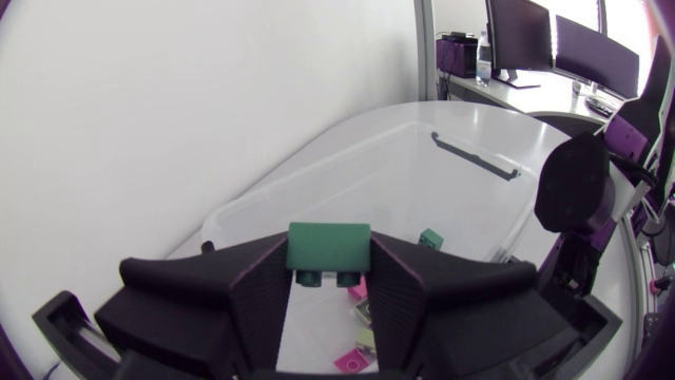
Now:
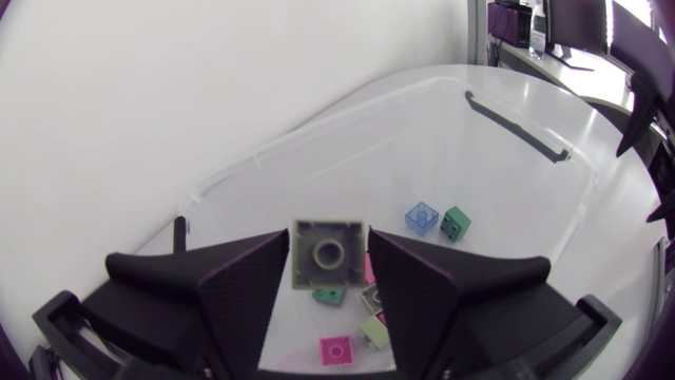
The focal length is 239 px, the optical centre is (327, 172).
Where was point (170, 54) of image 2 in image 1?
[155, 97]
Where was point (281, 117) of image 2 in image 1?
[253, 161]
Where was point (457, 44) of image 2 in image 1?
[408, 81]
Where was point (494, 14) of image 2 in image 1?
[441, 50]
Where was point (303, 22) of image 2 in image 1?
[273, 71]
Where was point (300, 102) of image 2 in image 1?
[270, 147]
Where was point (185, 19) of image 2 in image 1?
[170, 63]
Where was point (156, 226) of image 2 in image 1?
hidden
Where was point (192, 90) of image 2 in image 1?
[175, 134]
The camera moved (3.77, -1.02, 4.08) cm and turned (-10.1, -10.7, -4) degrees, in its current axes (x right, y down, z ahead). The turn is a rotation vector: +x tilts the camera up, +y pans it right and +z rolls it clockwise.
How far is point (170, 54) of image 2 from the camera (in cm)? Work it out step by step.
In image 1: (155, 97)
Lens distortion: too large to triangulate
Depth by eye ~ 29.8 cm
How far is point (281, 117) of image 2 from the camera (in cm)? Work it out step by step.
In image 1: (253, 161)
Lens distortion: small
Without the rotation = (253, 161) rotated by (10.1, 10.7, 4) degrees = (301, 116)
Parallax in x = 301 - 281 = 20 px
Pixels from centre = 301 - 327 = -26 px
Depth = (focal length * move right - pixels from centre * move ahead) / parallax = (239 * 3.77 - (-26) * 4.08) / 20 = (901.03 - (-106.08)) / 20 = 1007.11 / 20 = 50.4 cm
